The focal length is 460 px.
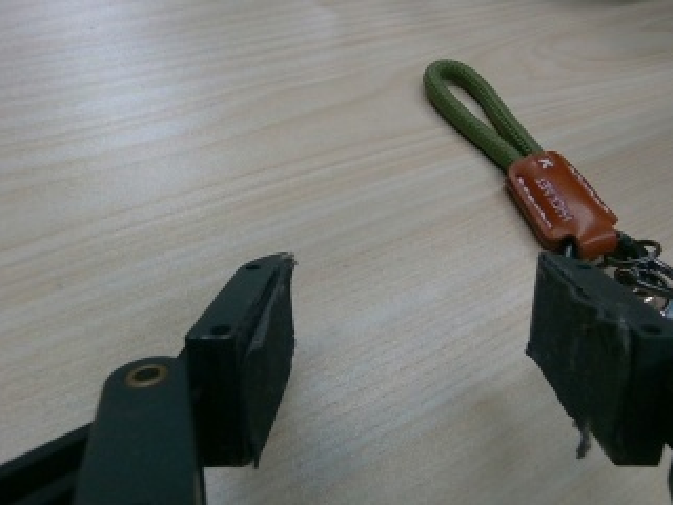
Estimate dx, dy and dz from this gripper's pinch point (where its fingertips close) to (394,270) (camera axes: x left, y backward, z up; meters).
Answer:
(0.002, -0.022, 0.002)

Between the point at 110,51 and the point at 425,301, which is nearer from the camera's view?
the point at 425,301

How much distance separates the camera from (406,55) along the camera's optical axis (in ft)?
0.668

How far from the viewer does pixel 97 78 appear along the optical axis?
0.177 m

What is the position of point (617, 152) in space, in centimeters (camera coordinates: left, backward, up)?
(-11.3, -17.3, 4.0)

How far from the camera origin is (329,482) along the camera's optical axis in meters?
0.100

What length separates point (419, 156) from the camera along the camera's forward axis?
0.164 meters

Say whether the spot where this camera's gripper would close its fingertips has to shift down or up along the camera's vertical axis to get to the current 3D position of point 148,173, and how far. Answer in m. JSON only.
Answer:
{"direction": "up", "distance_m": 0.033}

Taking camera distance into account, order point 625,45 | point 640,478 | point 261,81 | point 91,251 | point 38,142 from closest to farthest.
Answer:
1. point 640,478
2. point 91,251
3. point 38,142
4. point 261,81
5. point 625,45

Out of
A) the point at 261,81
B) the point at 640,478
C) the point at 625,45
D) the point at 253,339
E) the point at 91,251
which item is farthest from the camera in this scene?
the point at 625,45

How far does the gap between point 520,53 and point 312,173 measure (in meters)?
0.133

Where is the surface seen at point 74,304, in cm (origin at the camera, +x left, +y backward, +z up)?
(6.6, -12.2, -1.3)

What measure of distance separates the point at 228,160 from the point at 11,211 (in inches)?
2.45

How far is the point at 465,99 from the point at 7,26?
0.610 ft

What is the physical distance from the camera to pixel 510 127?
16.9cm

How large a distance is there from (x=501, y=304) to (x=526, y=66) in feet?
0.445

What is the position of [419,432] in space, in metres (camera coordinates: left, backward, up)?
(-0.020, -0.107, -0.043)

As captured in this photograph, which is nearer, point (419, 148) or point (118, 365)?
point (118, 365)

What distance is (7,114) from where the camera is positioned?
162 millimetres

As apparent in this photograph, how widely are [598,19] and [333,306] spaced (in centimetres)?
23.7

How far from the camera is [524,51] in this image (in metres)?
0.215

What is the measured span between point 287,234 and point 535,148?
9.6 centimetres

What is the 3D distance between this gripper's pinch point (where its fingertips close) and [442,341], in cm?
2.1

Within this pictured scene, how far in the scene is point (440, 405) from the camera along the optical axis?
0.111m

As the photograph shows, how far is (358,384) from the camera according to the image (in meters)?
0.113

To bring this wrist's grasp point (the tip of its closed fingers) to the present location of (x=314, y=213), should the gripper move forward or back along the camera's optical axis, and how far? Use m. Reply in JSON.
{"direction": "forward", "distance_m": 0.033}
